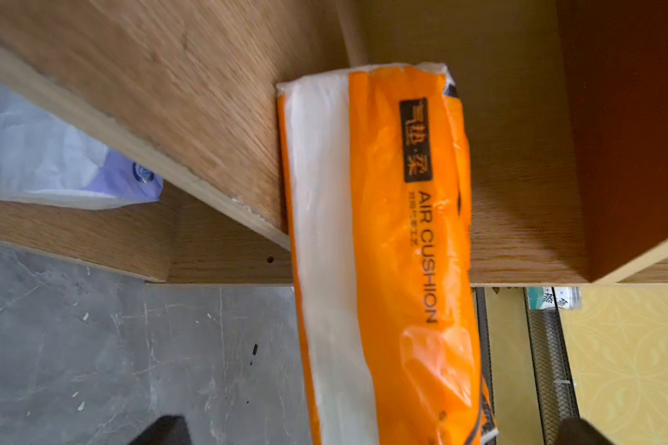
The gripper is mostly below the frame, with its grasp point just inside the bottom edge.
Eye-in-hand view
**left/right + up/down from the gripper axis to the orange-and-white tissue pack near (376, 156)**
Right: 0.4cm, then up: 4.6cm.

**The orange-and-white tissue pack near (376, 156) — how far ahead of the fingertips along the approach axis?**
About 6.5cm.

